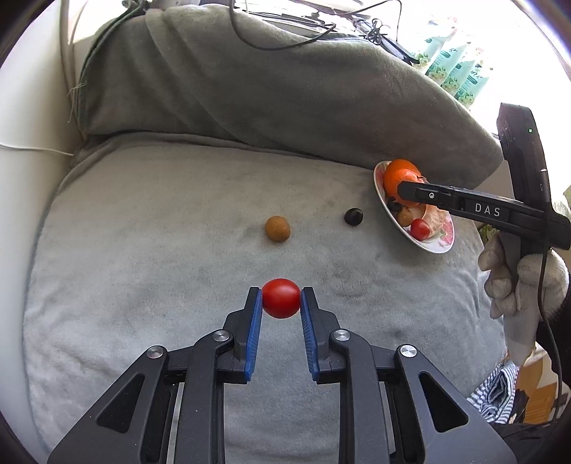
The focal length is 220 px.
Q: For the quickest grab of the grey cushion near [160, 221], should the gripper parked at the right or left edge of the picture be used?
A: left
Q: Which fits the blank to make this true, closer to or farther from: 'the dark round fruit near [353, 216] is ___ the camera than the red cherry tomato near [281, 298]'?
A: farther from
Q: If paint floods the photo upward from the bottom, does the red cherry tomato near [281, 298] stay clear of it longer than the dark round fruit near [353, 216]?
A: no
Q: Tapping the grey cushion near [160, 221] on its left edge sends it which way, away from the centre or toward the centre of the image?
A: toward the centre
